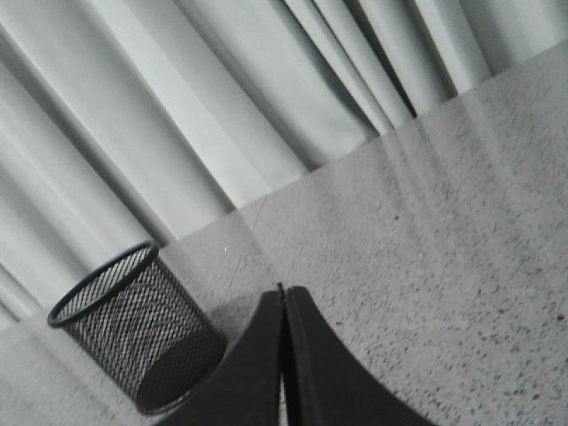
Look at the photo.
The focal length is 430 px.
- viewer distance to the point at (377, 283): 0.300 m
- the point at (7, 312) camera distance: 0.817 m
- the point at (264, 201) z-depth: 0.627 m
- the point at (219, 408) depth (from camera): 0.064 m
